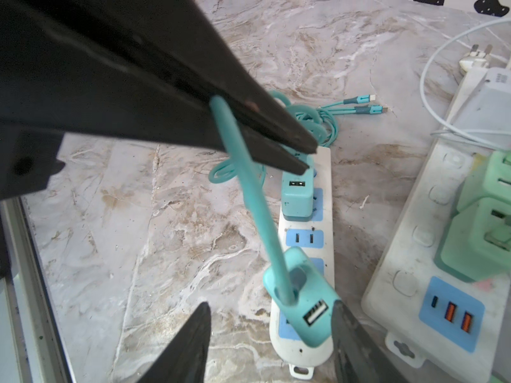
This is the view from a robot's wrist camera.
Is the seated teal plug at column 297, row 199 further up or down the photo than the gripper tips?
Up.

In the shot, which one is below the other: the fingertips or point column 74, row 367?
Point column 74, row 367.

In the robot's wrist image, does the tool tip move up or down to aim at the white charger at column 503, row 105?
Up.

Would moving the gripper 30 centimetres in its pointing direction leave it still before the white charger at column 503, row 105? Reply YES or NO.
NO.

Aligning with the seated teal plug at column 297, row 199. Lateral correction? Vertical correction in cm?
Right by 1.9 centimetres / up by 0.6 centimetres.

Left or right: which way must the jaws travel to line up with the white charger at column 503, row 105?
Right.

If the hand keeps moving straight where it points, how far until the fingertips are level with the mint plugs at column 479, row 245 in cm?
3.9 centimetres.

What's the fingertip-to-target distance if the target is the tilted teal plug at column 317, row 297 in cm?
2.3 centimetres.

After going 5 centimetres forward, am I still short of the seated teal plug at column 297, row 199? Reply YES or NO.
YES.

